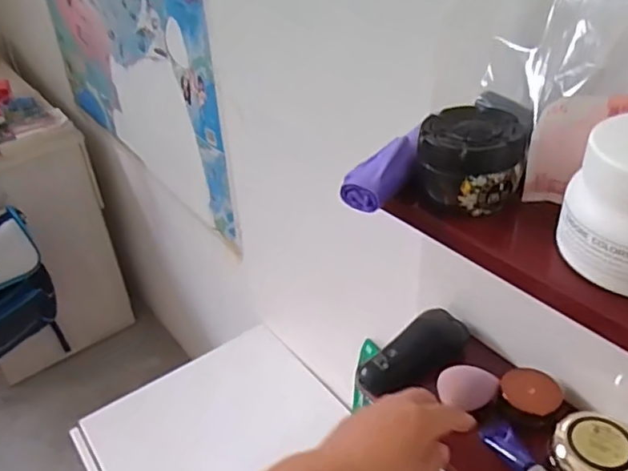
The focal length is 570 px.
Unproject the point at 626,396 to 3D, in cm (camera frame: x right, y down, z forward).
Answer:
(26.9, 13.8, 50.5)

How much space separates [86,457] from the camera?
1.005 metres

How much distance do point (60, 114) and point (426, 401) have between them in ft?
4.972

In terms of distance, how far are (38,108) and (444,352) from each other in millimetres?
1608

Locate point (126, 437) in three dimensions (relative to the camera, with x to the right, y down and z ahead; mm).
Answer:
(-348, 376, 1053)

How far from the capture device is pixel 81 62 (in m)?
1.550

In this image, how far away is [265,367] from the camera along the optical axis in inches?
46.01

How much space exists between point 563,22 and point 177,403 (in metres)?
0.967

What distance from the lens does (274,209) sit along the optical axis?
1111 mm

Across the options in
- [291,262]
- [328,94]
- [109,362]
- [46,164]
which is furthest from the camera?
[109,362]

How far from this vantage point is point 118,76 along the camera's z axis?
1396 millimetres

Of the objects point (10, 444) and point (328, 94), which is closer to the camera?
point (328, 94)

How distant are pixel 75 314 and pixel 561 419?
1.754m

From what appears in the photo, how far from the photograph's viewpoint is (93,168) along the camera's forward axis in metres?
1.764

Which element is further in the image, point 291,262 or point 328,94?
point 291,262

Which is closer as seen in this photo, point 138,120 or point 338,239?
point 338,239

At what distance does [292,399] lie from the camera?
1154 mm

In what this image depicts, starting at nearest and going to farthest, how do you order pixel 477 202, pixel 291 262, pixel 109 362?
pixel 477 202, pixel 291 262, pixel 109 362

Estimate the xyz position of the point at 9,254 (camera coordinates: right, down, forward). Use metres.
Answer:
(-0.795, 0.049, 1.466)

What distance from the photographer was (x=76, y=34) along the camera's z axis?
1.462m

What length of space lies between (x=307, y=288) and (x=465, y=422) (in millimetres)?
717

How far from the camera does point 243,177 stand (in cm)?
107.2

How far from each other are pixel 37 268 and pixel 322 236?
2.839 ft
